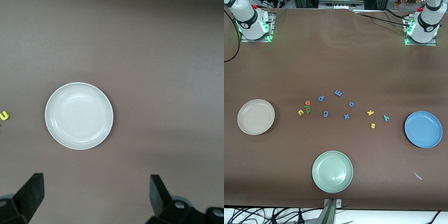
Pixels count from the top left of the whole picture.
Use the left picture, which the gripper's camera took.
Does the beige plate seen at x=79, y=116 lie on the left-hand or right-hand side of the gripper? Looks like left.
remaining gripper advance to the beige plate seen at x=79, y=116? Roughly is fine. 38 centimeters along the approach axis.
